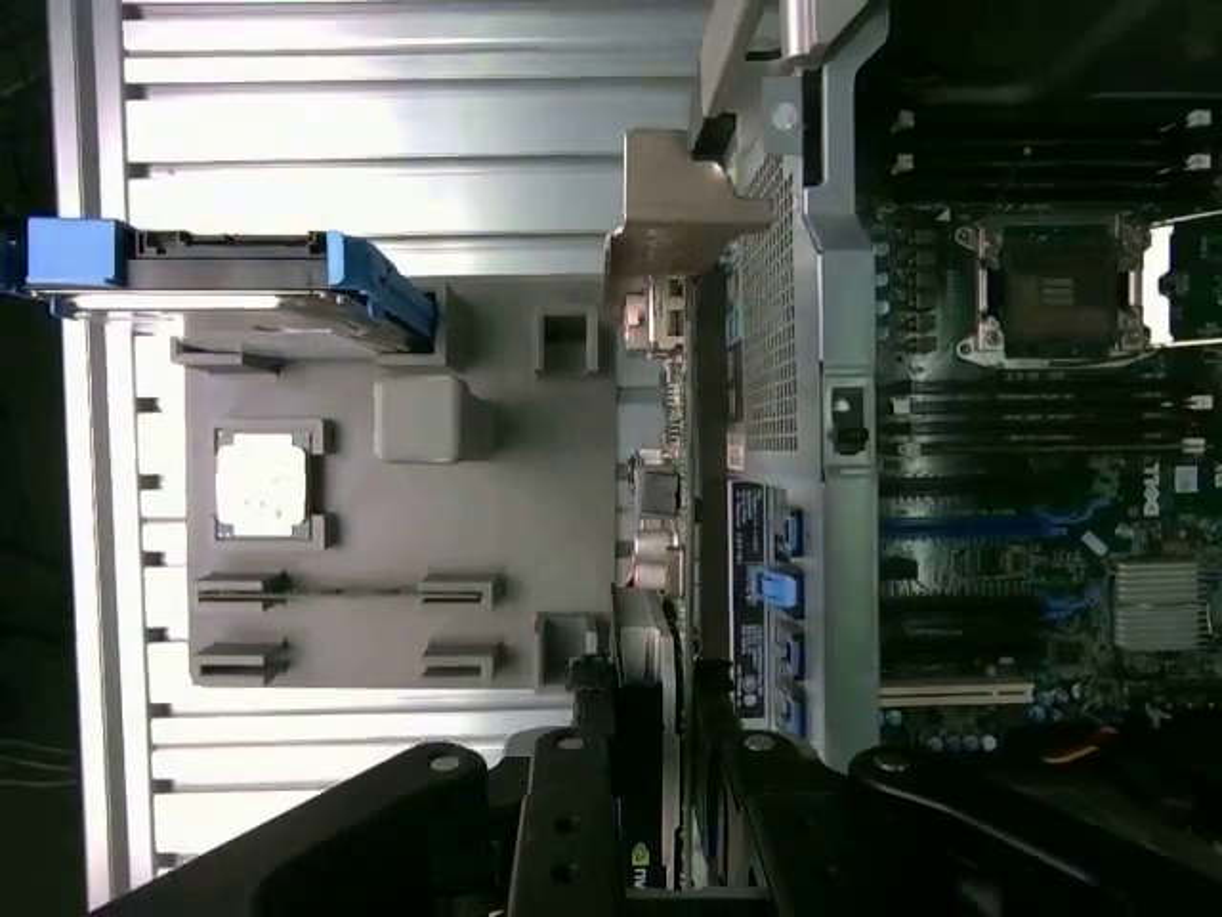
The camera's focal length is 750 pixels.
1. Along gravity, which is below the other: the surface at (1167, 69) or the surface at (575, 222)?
surface at (575, 222)
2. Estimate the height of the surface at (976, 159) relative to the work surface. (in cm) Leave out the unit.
1.5
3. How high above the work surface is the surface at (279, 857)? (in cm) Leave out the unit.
30.9
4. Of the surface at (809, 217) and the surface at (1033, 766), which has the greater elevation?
surface at (809, 217)
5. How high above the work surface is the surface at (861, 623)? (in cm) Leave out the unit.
16.4
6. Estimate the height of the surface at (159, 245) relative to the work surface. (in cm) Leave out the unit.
15.4
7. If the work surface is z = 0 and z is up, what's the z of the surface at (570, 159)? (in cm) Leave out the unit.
0.0
